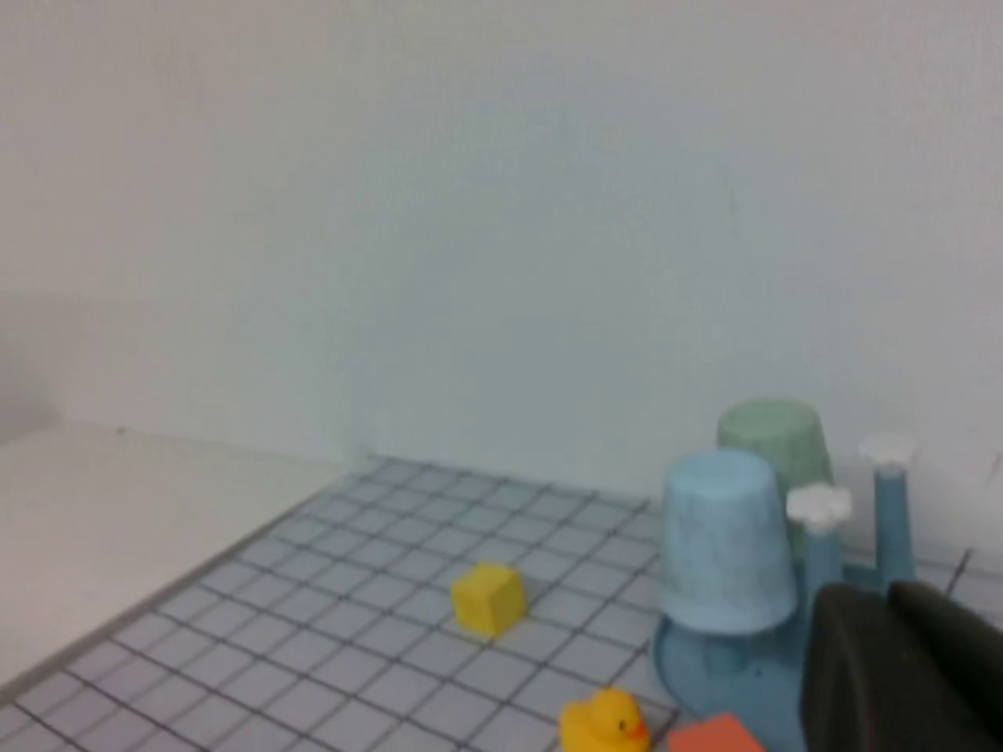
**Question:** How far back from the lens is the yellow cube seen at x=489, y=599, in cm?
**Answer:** 56.1 centimeters.

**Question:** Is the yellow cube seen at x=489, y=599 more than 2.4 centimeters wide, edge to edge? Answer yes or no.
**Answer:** Yes.

